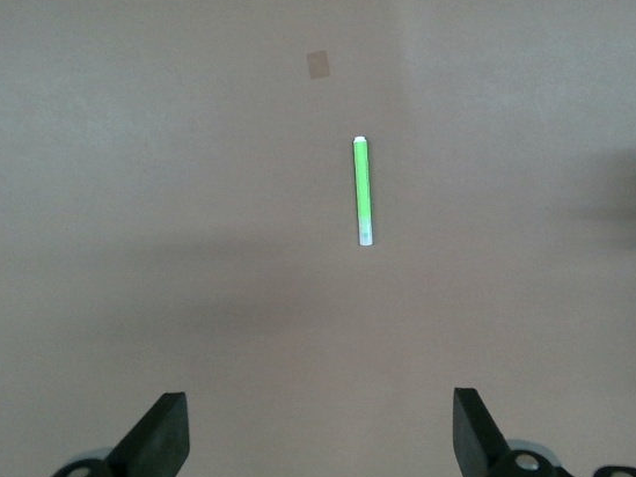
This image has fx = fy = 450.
The gripper's remaining advance to be level with the light green pen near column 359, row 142 is 39 cm.
In the gripper frame, the vertical correction needed to align with the light green pen is 13 cm up.
